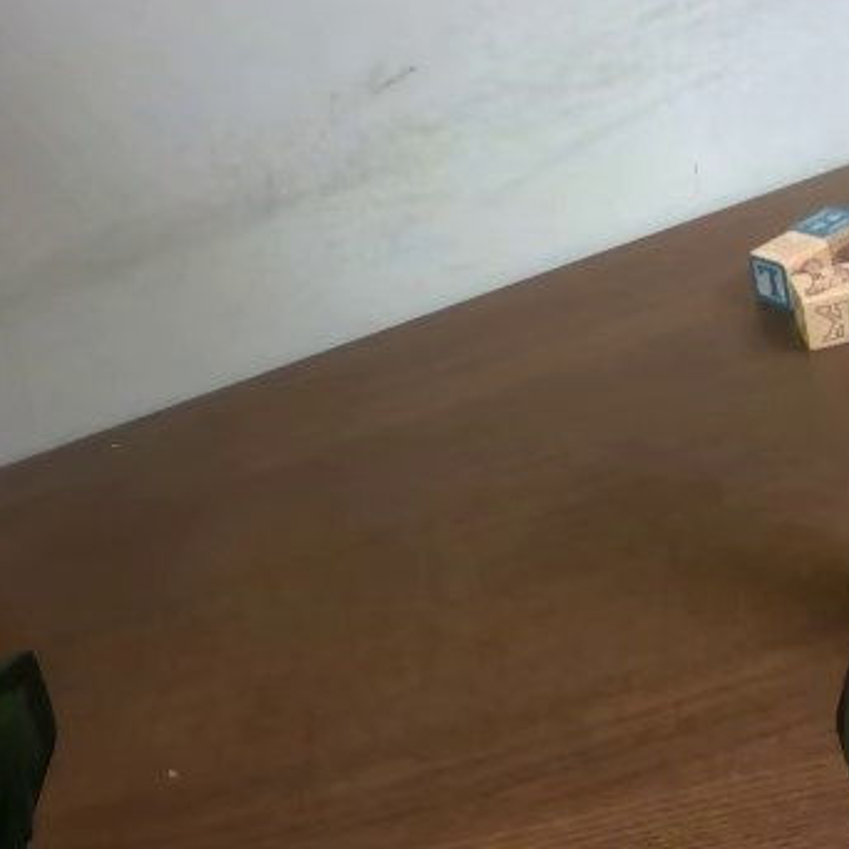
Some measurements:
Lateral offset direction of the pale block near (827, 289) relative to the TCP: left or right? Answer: Looks like right.
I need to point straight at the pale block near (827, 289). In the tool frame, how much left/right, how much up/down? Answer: Move the gripper 183 mm to the right and 50 mm down.
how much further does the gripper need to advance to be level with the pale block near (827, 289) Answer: Roughly 308 mm.
